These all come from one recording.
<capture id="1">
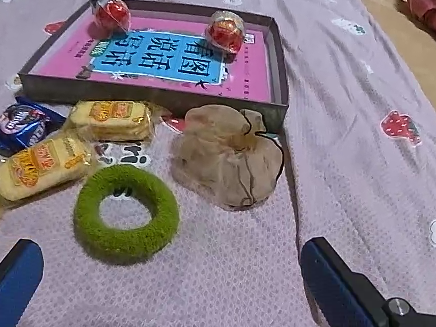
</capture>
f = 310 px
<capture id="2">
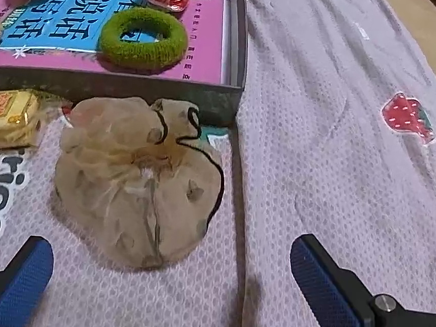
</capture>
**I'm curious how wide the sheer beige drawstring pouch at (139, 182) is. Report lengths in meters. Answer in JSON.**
{"result_m": 0.089}

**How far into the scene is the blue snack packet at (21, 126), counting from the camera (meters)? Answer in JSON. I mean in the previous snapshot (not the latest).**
{"result_m": 0.274}

